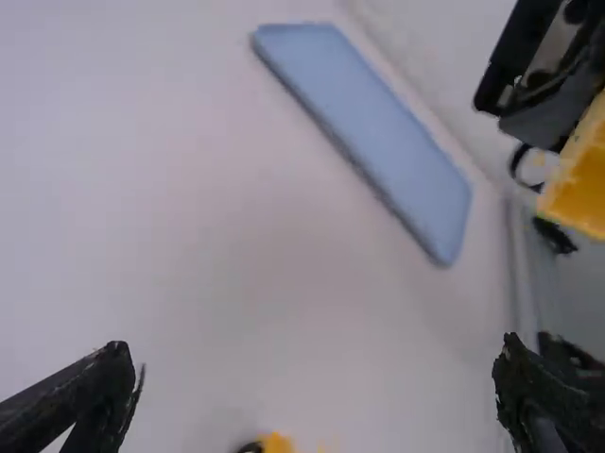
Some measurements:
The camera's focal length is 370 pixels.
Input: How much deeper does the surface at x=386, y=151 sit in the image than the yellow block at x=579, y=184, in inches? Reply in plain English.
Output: Subtracting the depth of the yellow block at x=579, y=184 from that of the surface at x=386, y=151 gives 16.7 inches.
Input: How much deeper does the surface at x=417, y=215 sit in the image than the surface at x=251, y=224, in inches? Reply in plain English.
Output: Subtracting the depth of the surface at x=251, y=224 from that of the surface at x=417, y=215 gives 8.0 inches.
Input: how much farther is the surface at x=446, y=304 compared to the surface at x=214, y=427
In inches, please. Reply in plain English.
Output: Relative to the camera, the surface at x=446, y=304 is deeper than the surface at x=214, y=427 by 9.6 inches.
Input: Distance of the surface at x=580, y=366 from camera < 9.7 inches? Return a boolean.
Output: false
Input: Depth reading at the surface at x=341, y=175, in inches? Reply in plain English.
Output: Along the camera's viewing axis, the surface at x=341, y=175 is 17.4 inches out.
